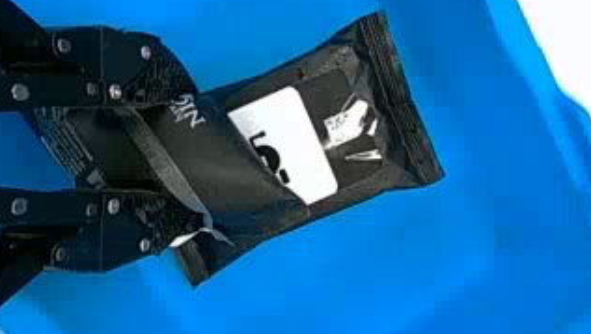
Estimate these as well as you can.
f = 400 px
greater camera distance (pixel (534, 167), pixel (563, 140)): Pixel (534, 167).
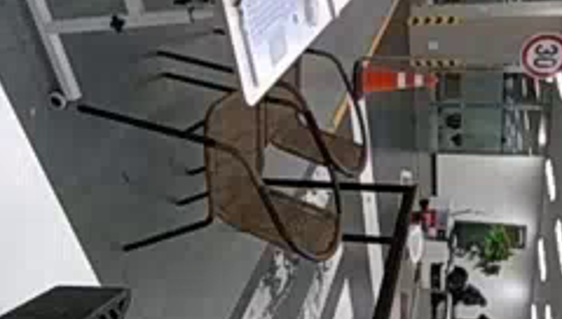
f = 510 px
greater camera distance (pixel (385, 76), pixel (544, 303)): Pixel (544, 303).
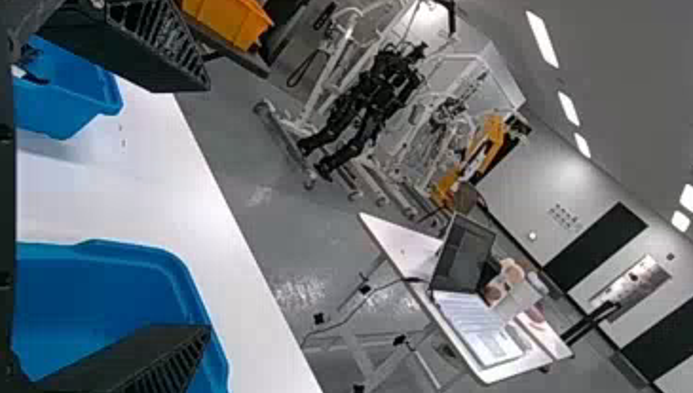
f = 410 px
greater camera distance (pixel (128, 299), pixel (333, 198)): Pixel (333, 198).
